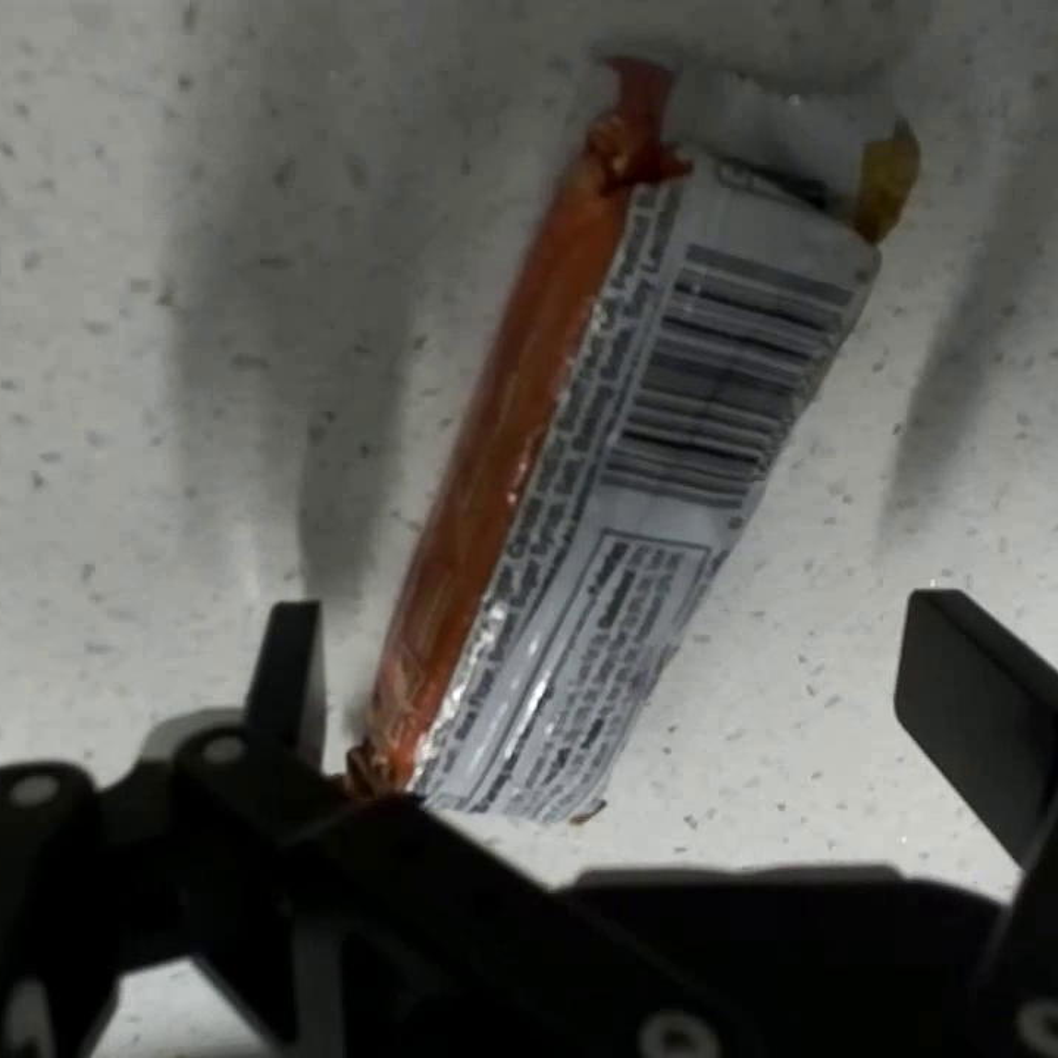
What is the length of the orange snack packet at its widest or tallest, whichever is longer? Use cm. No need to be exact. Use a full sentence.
The true length of the orange snack packet, not its pixel size, is 11 cm.
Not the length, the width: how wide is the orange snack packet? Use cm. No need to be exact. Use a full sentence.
The orange snack packet is approximately 4 cm in width.
